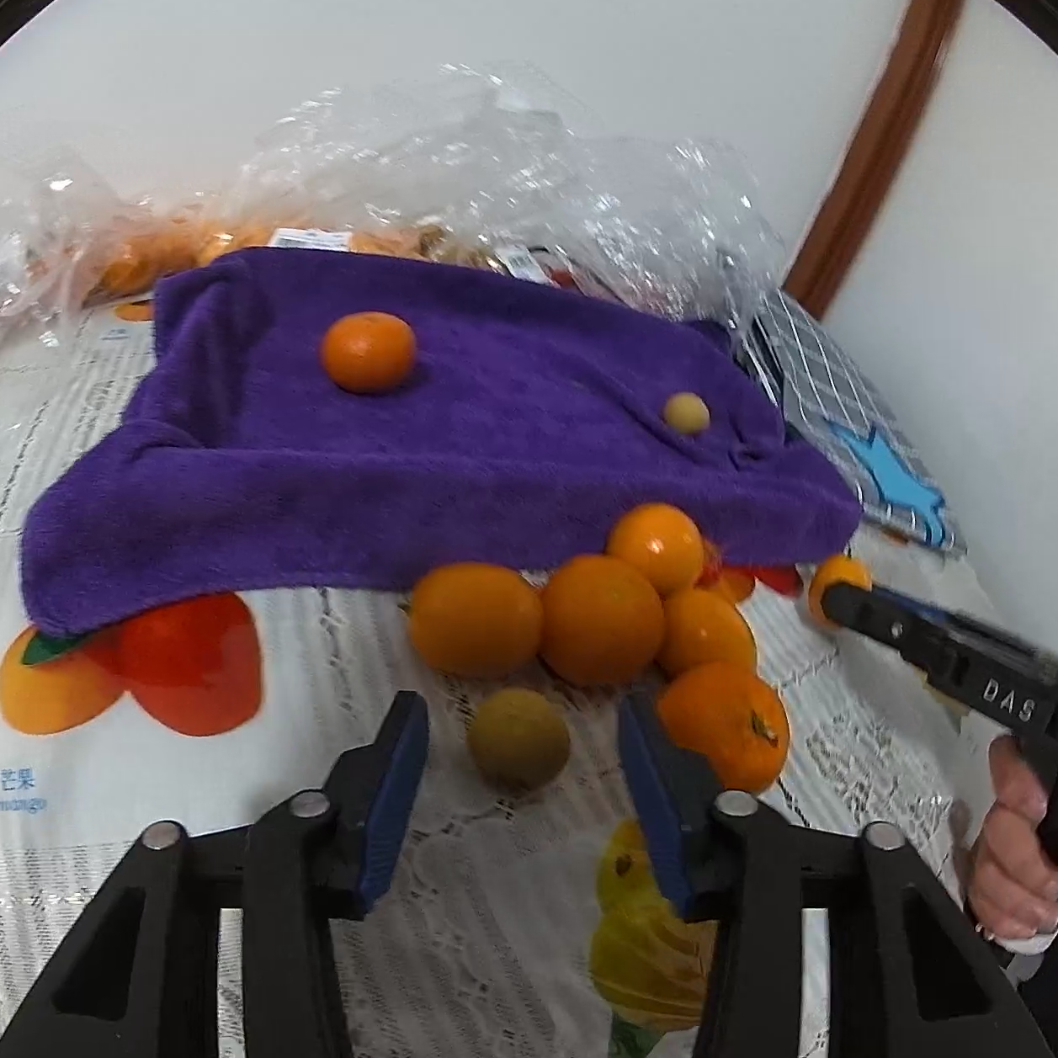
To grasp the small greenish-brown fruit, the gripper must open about 2.5 centimeters.
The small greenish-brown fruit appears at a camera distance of 11.8 centimeters.
